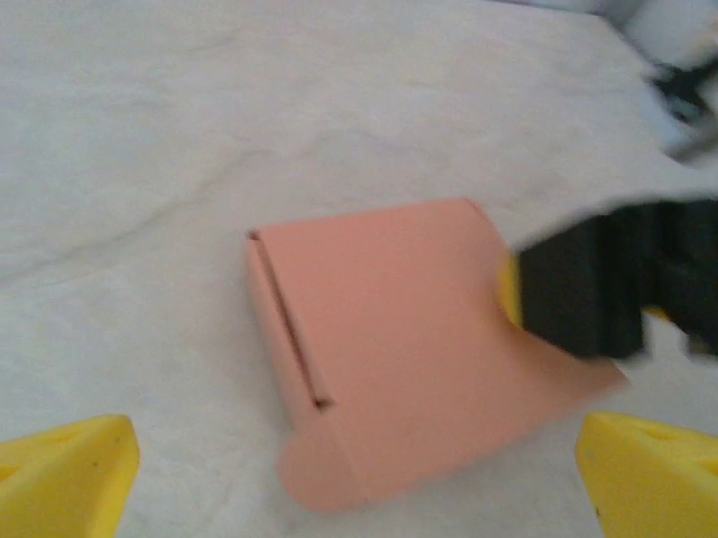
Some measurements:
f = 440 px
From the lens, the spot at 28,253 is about two hundred twenty-eight millimetres away.
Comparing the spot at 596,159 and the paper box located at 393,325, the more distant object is the spot at 596,159.
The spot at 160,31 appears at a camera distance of three hundred fifty-six millimetres.
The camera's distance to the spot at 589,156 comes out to four hundred thirty-four millimetres.
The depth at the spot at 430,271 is two hundred thirty-four millimetres.
